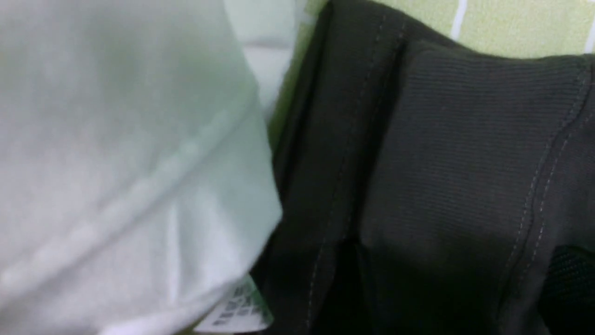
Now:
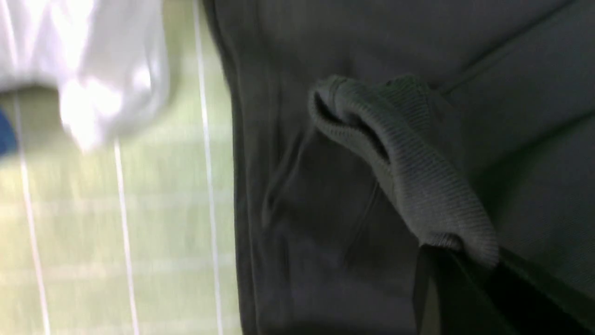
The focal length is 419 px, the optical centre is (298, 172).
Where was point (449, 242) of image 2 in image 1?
on the gripper
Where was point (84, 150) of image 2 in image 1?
out of view
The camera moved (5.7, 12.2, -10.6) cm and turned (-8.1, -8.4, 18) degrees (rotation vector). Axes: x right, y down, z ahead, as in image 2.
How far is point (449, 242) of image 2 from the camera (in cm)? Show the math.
Match in image 1: it moves with the camera, so can't triangulate
Depth ≈ 10.5 cm
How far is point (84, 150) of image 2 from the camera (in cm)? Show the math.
Match in image 1: out of view, so can't triangulate
Depth ≈ 22.8 cm
